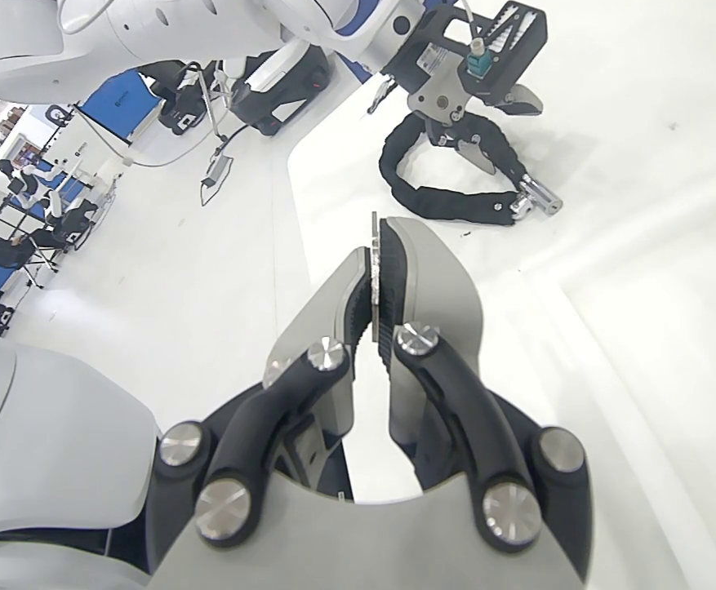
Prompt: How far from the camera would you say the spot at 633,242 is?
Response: 10.9 inches or so.

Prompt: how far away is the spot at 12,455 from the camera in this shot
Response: The depth is 13.1 inches.

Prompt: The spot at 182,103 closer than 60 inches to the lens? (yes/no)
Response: No.

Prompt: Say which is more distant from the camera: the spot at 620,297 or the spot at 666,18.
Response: The spot at 666,18, by depth.

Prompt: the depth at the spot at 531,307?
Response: 12.5 inches.

